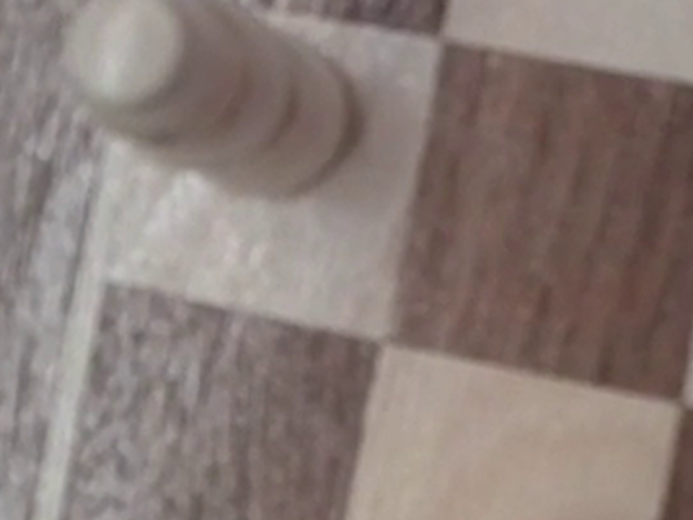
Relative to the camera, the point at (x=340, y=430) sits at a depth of 132 millimeters.
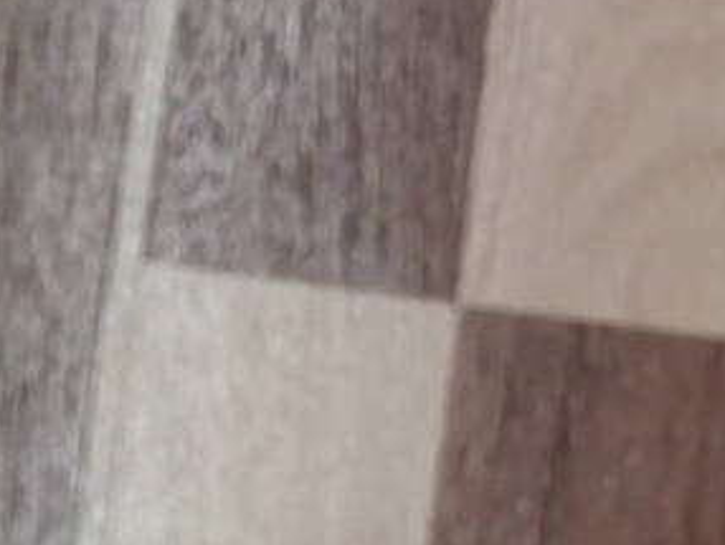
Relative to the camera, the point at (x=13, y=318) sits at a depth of 123 millimeters.
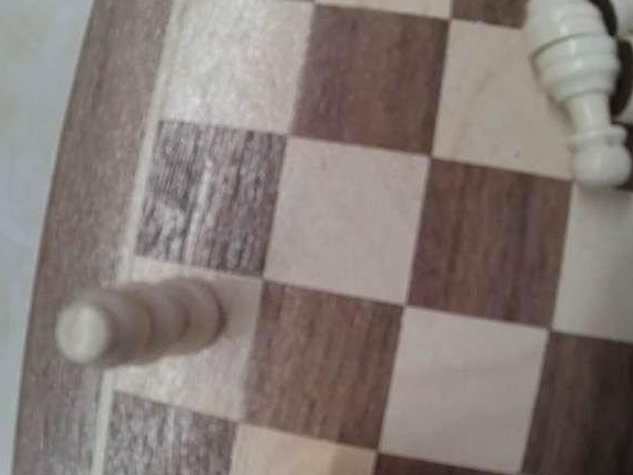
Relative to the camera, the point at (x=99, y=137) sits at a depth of 123 millimeters.
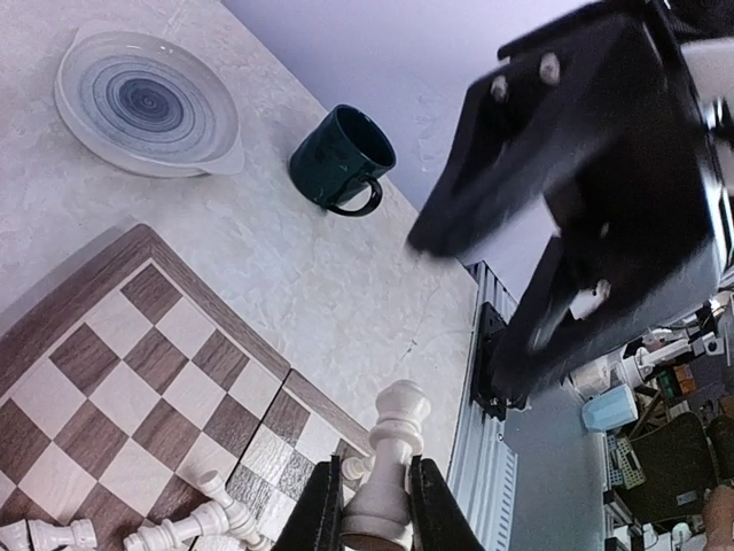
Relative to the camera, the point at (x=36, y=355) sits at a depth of 154 millimeters.
